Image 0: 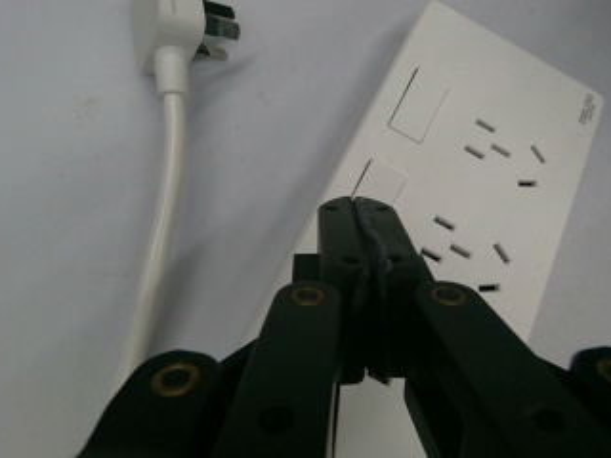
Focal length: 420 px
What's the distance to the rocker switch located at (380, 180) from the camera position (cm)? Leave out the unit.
14.4
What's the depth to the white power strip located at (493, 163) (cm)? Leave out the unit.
15.3
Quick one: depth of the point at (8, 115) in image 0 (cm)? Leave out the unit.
15.5
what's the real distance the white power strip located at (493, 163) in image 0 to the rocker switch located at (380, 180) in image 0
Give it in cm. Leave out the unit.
4.6
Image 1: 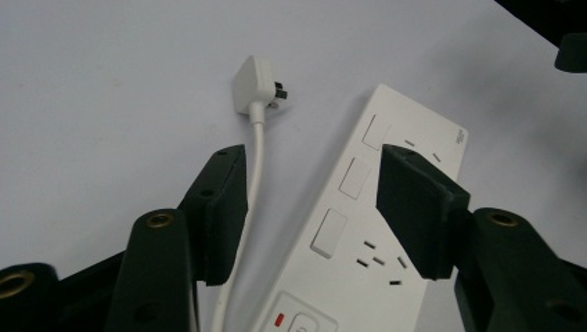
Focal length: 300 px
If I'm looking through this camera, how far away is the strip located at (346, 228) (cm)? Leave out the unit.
19.3
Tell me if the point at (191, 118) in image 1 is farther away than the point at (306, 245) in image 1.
Yep.
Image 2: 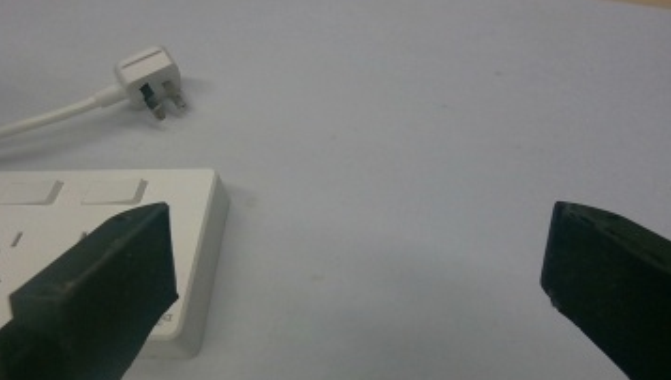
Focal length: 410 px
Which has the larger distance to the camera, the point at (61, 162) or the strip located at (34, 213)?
point at (61, 162)
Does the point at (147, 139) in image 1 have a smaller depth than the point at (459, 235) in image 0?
Nope.
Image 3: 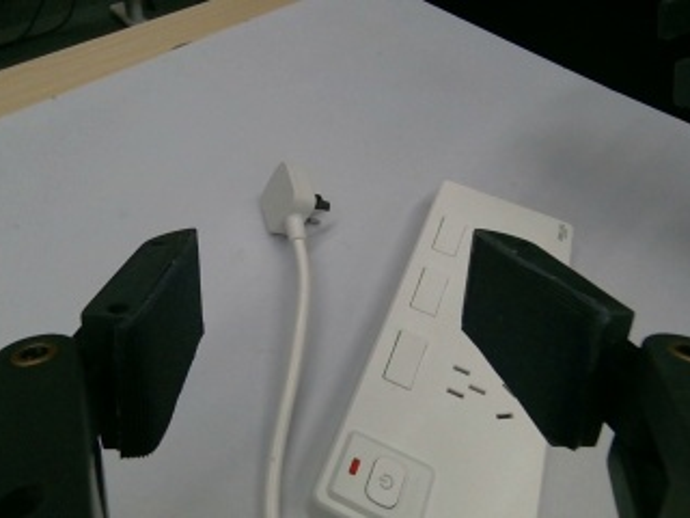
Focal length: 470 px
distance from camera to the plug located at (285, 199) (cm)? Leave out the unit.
27.9
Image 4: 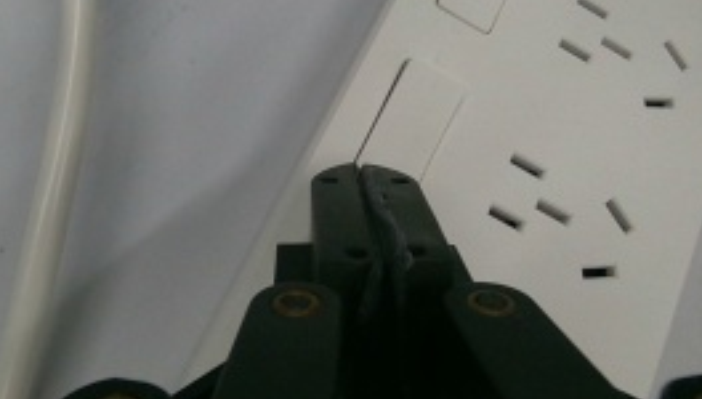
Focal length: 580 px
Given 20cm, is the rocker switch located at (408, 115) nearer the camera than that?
Yep.
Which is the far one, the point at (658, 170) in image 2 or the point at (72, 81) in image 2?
point at (72, 81) in image 2
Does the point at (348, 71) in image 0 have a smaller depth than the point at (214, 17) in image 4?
Nope.
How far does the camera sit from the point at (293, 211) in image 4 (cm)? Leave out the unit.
9.7
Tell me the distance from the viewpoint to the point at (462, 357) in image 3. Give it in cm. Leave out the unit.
23.6
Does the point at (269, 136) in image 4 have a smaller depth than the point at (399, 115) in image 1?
Yep.
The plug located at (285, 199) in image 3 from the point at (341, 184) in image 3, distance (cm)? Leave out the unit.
6.4
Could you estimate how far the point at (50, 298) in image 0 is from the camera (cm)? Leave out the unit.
14.3
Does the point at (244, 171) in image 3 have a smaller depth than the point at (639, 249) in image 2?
Nope.
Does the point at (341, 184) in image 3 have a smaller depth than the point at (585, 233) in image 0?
Nope.
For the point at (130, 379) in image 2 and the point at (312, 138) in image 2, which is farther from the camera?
point at (312, 138) in image 2
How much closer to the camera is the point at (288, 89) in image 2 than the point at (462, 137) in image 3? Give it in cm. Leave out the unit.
10.9
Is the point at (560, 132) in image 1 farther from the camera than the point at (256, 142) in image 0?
Yep.
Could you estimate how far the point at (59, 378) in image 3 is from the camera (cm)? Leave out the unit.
6.3
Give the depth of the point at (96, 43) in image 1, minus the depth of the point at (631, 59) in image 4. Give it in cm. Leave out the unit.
9.9
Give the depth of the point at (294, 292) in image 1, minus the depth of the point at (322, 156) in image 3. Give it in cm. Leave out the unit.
-17.6
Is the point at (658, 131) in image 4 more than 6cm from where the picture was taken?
Yep.
